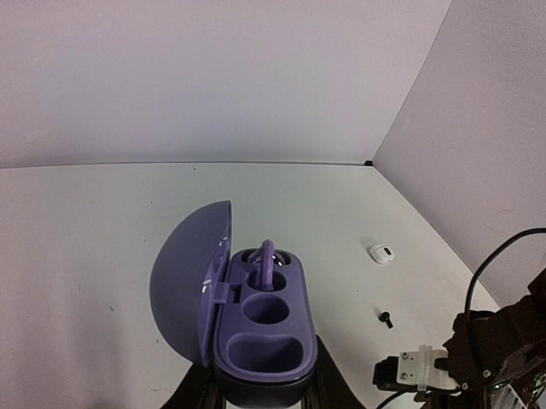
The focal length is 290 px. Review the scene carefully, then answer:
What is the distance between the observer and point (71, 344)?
0.840 feet

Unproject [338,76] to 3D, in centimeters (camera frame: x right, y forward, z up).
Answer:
(18.1, 65.8, 30.5)

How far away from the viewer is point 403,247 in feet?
2.04

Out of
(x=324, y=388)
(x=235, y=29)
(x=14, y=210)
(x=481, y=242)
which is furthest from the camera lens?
(x=481, y=242)

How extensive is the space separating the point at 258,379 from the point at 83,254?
39.6cm

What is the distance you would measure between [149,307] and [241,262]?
0.30 m

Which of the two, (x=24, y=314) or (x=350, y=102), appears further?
(x=350, y=102)

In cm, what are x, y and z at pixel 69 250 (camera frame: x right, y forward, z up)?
(-28.3, 35.0, -7.4)

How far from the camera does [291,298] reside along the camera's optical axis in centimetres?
8.1

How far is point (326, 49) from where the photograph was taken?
59.0cm

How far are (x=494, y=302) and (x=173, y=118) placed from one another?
2.943 feet

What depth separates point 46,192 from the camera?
16.12 inches

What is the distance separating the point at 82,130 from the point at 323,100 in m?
0.56

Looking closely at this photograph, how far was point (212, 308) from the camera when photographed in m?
0.07

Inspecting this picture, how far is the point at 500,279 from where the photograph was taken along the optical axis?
60.0cm

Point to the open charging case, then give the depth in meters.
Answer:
(266, 345), 0.068 meters

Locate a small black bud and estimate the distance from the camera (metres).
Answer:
(386, 319), 0.431 metres

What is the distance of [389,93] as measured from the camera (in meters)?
0.78

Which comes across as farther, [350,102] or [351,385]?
[350,102]
